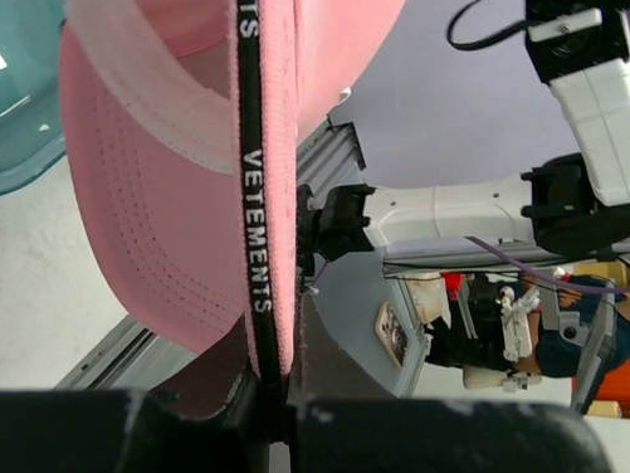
depth at the point at (303, 191) (centimeters):
76.6
the point at (276, 370) z distance from camera (centimeters):
8.7
the point at (321, 131) distance to camera (centimeters):
87.6
